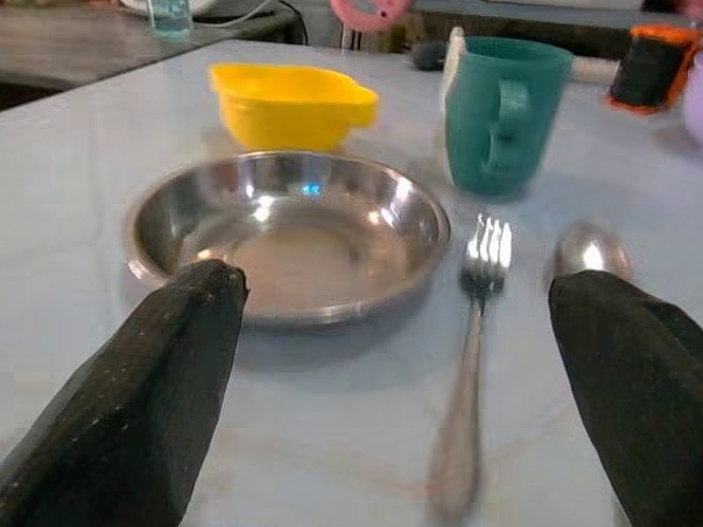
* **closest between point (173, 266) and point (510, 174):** point (173, 266)
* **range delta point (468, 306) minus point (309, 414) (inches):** 2.0
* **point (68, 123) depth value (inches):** 18.3
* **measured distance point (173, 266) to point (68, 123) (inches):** 12.8
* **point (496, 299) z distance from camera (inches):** 9.4
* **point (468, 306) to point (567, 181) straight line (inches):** 7.4
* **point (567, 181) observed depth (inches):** 14.3
